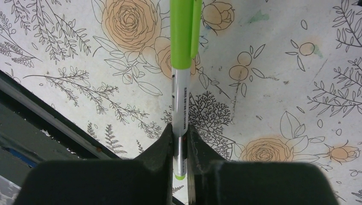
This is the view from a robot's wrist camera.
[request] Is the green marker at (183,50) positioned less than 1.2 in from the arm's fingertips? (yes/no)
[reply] No
